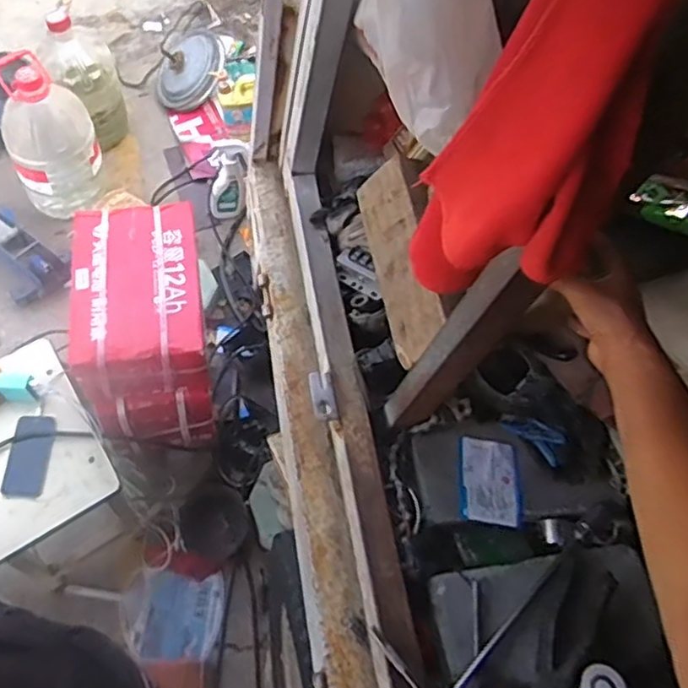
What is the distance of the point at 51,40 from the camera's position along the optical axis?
1521 mm

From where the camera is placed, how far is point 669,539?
489 mm

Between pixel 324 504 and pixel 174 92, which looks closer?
pixel 324 504

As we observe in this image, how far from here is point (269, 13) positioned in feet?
2.62

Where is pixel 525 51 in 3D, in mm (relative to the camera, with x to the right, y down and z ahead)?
(92, -155, 340)

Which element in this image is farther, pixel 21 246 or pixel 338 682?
pixel 21 246

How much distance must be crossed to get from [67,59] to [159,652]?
4.534 feet

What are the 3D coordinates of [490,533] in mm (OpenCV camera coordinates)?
(162, 216, 816)

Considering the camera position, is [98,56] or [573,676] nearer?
[573,676]

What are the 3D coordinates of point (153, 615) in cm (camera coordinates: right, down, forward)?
(-38.7, 53.0, 129.9)

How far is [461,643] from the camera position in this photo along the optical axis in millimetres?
727

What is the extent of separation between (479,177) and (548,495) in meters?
0.53

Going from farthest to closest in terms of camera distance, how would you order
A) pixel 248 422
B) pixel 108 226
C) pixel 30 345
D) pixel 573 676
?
pixel 248 422 → pixel 30 345 → pixel 108 226 → pixel 573 676

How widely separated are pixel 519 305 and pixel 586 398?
0.30 metres

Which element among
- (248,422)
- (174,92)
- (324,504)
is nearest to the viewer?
(324,504)

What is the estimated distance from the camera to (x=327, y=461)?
83.3cm

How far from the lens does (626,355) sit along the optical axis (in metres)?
0.60

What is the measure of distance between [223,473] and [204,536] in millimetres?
144

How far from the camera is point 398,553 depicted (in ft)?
2.42

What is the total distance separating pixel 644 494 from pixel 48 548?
1108mm

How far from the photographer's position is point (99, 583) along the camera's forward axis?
1.30 m

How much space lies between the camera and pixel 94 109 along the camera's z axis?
1.64 metres

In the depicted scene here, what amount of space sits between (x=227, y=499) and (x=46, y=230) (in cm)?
87.0
